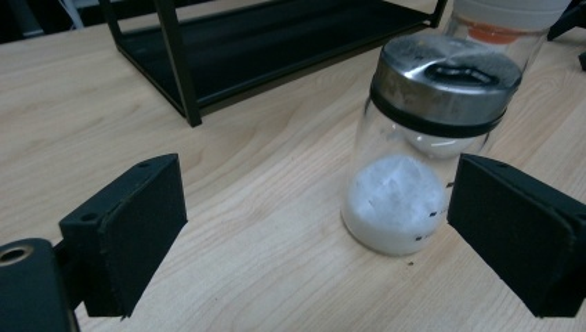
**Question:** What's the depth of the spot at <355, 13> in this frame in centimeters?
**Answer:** approx. 43 cm

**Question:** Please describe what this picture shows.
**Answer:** A clear jar with a shiny metal lid and white contents stands on a light wood-grain table between two dark gripper jaws, with another clear container and a black rack-like frame behind it.

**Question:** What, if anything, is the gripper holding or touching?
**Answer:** It does not appear to be holding anything.

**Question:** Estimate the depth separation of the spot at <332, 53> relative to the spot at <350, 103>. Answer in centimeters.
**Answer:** approx. 6 cm

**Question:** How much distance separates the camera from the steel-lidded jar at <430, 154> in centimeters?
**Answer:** approx. 11 cm

